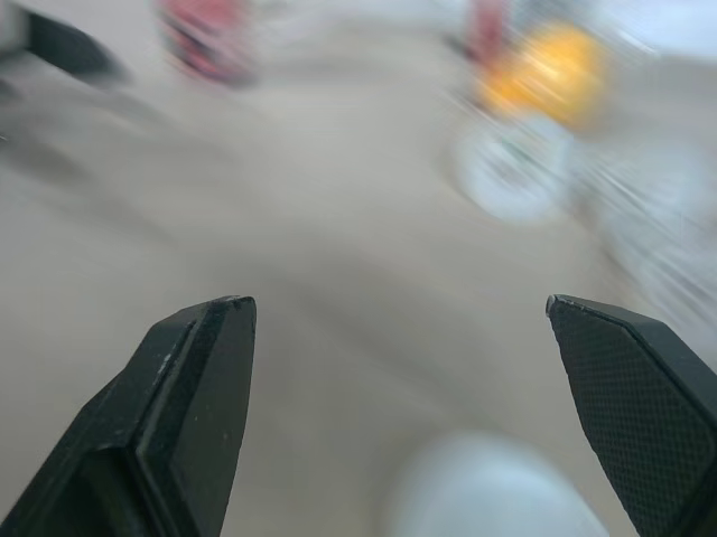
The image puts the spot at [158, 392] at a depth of 5.9 cm.
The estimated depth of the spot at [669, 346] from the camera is 6.9 cm.
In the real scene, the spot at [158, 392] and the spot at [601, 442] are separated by 7.7 cm, point to point.
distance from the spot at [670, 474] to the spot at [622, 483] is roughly 1.3 cm
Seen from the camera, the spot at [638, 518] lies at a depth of 7.0 cm.
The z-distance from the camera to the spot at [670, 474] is 6.3 cm.
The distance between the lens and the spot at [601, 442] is 8.1 cm.
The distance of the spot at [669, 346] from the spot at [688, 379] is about 0.8 cm.
